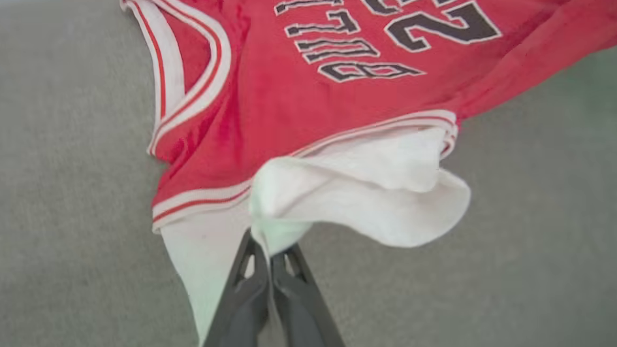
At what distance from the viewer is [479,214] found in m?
0.241

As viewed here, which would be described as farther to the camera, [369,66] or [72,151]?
[369,66]

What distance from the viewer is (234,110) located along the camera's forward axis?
223mm

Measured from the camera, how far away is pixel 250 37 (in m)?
0.251

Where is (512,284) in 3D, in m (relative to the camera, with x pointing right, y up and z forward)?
(0.141, -0.077, 0.232)

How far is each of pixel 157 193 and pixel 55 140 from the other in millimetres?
88

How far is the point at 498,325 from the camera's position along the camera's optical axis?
0.726 ft

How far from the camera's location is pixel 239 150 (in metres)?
0.211

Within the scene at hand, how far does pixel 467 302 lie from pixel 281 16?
256 mm

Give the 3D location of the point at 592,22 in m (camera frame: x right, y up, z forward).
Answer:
(0.228, 0.121, 0.275)

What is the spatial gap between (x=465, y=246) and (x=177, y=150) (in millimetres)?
207

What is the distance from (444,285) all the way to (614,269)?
0.494 feet

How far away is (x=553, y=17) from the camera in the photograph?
0.919ft

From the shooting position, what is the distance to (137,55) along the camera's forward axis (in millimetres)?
247

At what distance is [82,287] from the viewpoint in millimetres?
172

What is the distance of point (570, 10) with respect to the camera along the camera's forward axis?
0.909 feet

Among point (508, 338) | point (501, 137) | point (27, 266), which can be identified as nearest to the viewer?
point (27, 266)

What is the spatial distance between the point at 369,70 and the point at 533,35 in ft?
0.465

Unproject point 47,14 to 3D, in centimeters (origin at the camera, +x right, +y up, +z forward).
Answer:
(-22.8, 14.2, 25.5)

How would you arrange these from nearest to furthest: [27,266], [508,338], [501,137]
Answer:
[27,266]
[508,338]
[501,137]

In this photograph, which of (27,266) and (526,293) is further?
(526,293)

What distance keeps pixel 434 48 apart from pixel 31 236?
32.2 cm
